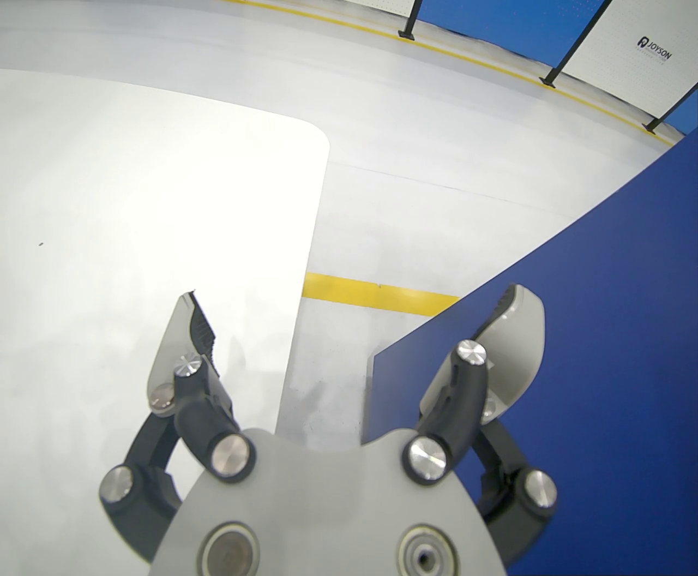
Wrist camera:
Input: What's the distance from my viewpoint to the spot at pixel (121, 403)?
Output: 0.17 m
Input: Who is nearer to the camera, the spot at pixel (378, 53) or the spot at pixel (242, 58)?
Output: The spot at pixel (242, 58)
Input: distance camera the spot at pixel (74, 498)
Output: 0.14 m
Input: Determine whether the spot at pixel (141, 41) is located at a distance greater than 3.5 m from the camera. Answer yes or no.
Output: No
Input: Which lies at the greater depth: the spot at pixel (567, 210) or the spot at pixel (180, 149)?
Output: The spot at pixel (567, 210)
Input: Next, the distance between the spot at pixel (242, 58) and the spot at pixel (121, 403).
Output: 2.06 m
